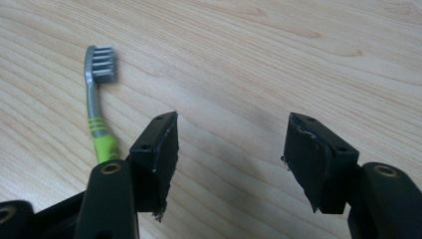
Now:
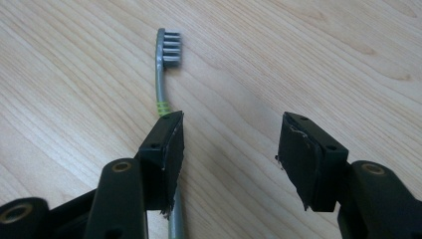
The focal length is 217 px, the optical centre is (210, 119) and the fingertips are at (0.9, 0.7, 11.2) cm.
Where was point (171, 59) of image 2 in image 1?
[102, 73]
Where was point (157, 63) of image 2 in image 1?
[87, 79]
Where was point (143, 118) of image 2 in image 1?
[77, 140]
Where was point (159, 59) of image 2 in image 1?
[88, 74]
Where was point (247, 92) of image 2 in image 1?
[191, 94]
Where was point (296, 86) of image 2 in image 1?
[244, 79]
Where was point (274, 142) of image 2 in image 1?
[231, 143]
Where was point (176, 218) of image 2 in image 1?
out of view
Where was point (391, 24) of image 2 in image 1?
[330, 8]
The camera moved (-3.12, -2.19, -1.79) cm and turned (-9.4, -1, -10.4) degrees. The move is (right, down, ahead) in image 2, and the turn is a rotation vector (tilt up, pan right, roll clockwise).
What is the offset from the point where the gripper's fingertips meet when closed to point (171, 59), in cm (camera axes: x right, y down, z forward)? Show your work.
In image 1: (102, 73)
Lens distortion: small
With the camera's turn undone = (102, 73) rotated by (9.4, 1, 10.4) degrees = (114, 15)
Shift in x = 114 - 171 = -57 px
Pixels from centre = 114 - 210 = -96 px
Depth = (focal length · move right - pixels from centre · move ahead) / shift = (217 · (-3.12) - (-96) · (-1.79)) / (-57) = (-677.04 - 171.84) / (-57) = -848.88 / (-57) = 14.9 cm
Right of the camera = (x - centre x) · depth / focal length = (171 - 210) · 14.9 / 217 = -2.7 cm
Down from the camera = (y - centre y) · depth / focal length = (59 - 119) · 14.9 / 217 = -4.1 cm
Offset = (right, down, depth) - fingertips = (-2.7, -4.1, 14.9) - (0.9, 0.7, 11.2) = (-3.6, -4.8, 3.7) cm
Between the fingers? no
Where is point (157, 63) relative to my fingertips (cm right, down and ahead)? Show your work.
In image 1: (87, 79)
Lens distortion: small
With the camera's turn undone = (87, 79) rotated by (9.4, 1, 10.4) degrees = (98, 19)
Shift in x = 98 - 157 = -59 px
Pixels from centre = 98 - 210 = -112 px
Depth = (focal length · move right - pixels from centre · move ahead) / shift = (217 · (-3.12) - (-112) · (-1.79)) / (-59) = (-677.04 - 200.48) / (-59) = -877.52 / (-59) = 14.9 cm
Right of the camera = (x - centre x) · depth / focal length = (157 - 210) · 14.9 / 217 = -3.6 cm
Down from the camera = (y - centre y) · depth / focal length = (63 - 119) · 14.9 / 217 = -3.8 cm
Offset = (right, down, depth) - fingertips = (-3.6, -3.8, 14.9) - (0.9, 0.7, 11.2) = (-4.5, -4.5, 3.7) cm
Between the fingers? no
